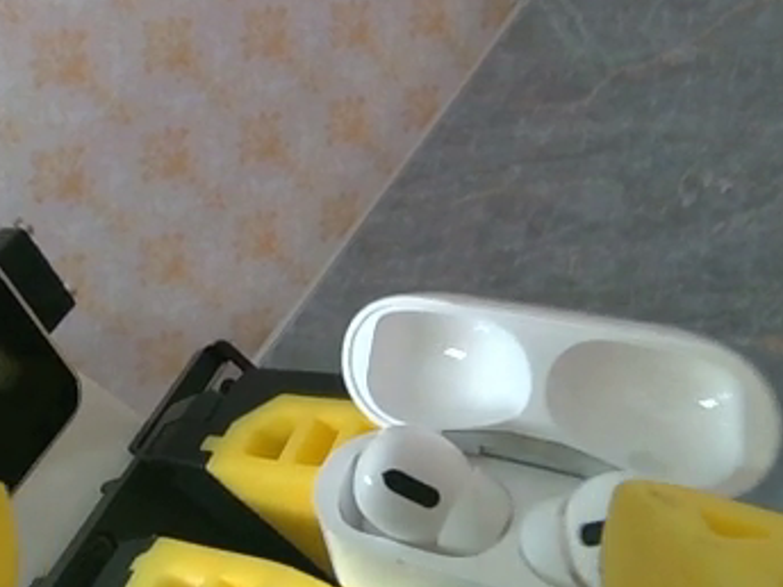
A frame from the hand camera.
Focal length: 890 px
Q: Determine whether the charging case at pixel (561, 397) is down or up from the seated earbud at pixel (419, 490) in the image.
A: up
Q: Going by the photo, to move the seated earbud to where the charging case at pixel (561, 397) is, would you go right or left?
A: right
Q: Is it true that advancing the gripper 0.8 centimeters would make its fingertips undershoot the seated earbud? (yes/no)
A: yes
